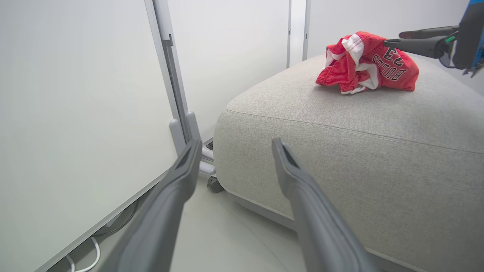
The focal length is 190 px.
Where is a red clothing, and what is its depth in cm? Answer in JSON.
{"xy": [375, 66], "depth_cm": 31.8}
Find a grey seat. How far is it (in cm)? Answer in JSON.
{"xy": [385, 142], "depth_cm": 26.5}
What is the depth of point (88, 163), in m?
0.434
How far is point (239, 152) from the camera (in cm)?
40.7
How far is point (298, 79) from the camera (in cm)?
48.0
